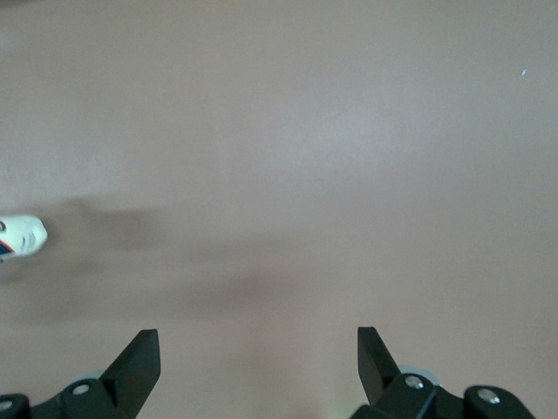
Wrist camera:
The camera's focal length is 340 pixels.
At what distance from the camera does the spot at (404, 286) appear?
Maybe 66.4 centimetres.

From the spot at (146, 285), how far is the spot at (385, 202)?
Around 50.2 centimetres.

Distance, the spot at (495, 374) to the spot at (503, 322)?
~10.9 centimetres

